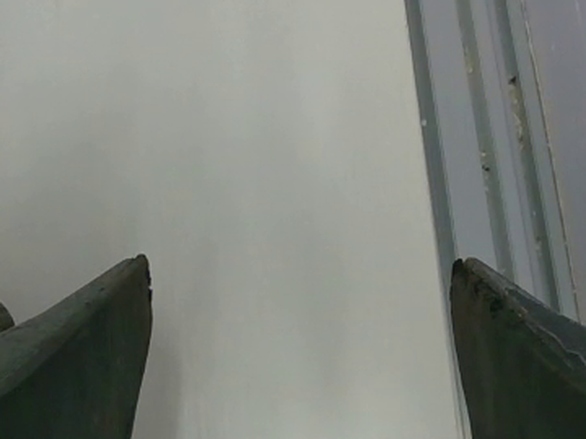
The range from the camera to the point at (191,150) is thirty-two centimetres.
The z-distance from the camera to the point at (406,347) is thirty-two centimetres.
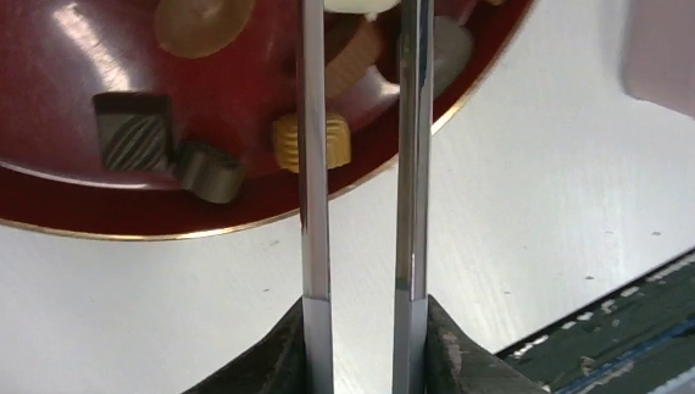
The range from the camera to the point at (285,77) is twenty-two centimetres.
The z-distance from the camera to the point at (377,162) is twenty-two centimetres.
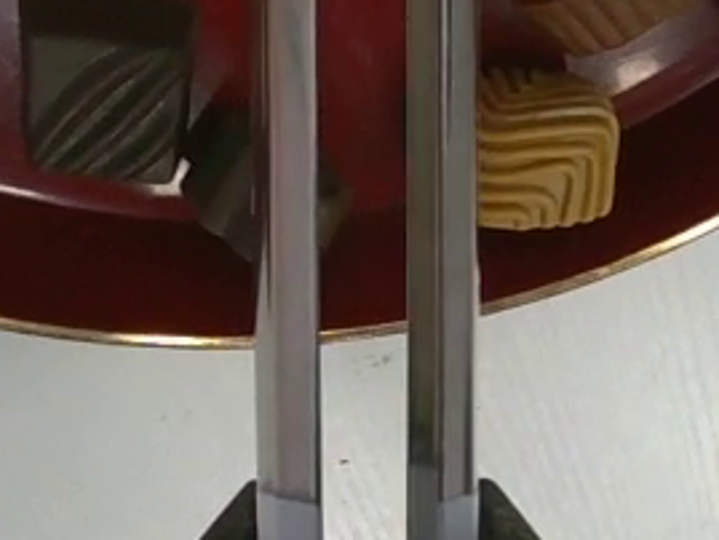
The range from the camera to the point at (495,12) is nineteen centimetres.
The z-distance from the camera to the point at (41,533) is twenty-four centimetres.
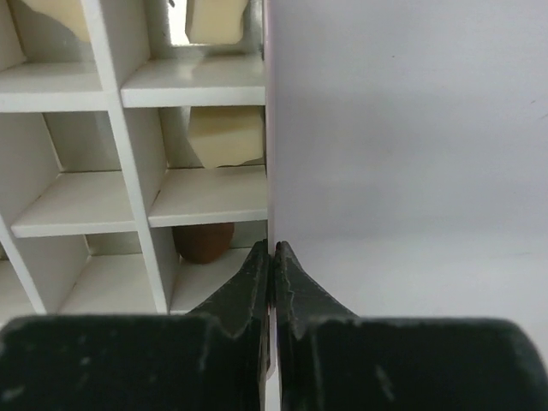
The range from the camera to the point at (296,162) is eighteen centimetres.
The z-distance from the camera to the point at (49,32) is thirteen centimetres.
